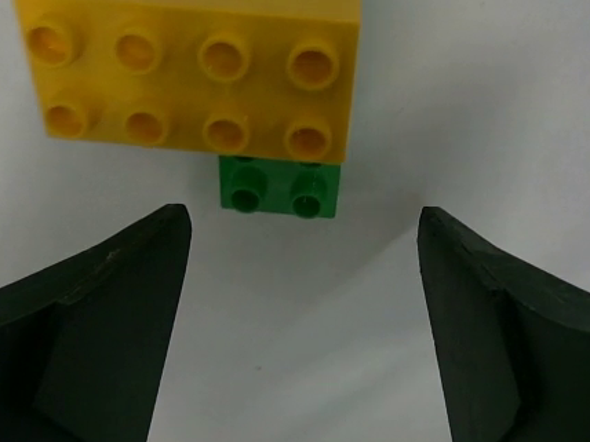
Scanning this photo from top to bottom, which do you reach first, the yellow brick at x=200, y=62 or the smaller green brick at x=255, y=185?
(1) the yellow brick (2) the smaller green brick
(1) the yellow brick
With a gradient filter shading the upper part of the frame, which of the yellow brick at x=200, y=62 or the smaller green brick at x=255, y=185 receives heavier shading?
(1) the yellow brick (2) the smaller green brick
(1) the yellow brick
